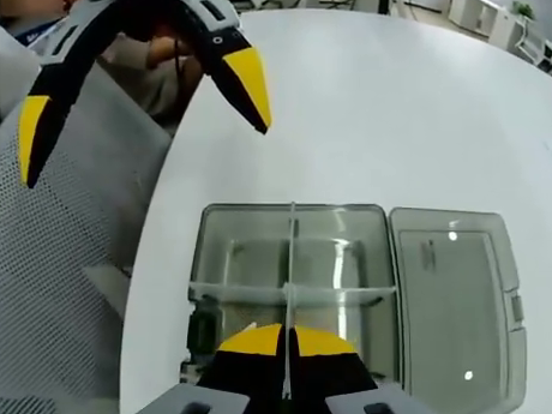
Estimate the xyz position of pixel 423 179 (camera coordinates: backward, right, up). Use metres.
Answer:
(-0.211, 0.138, 0.027)

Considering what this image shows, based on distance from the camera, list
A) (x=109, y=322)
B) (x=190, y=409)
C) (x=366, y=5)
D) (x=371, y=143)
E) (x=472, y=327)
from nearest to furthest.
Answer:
(x=190, y=409) < (x=472, y=327) < (x=109, y=322) < (x=371, y=143) < (x=366, y=5)

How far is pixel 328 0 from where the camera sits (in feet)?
8.277

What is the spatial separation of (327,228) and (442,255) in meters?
0.085

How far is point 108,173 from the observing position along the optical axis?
206mm

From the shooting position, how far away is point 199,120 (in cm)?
28.0

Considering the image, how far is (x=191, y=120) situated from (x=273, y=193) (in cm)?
15.1

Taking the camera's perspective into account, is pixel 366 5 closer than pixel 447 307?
No

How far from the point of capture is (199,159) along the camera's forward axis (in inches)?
9.69

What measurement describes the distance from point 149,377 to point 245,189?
0.178 metres

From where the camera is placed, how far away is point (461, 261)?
14.3 cm

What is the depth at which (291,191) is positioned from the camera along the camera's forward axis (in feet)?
0.707

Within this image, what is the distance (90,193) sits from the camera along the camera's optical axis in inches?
7.42

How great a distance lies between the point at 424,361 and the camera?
112 millimetres

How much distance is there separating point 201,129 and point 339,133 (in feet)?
0.498

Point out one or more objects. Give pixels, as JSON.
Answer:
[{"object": "clear divider", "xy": [289, 262]}]

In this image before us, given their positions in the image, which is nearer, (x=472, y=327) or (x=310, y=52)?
(x=472, y=327)

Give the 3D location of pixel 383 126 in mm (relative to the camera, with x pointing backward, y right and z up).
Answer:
(-250, 116, 89)
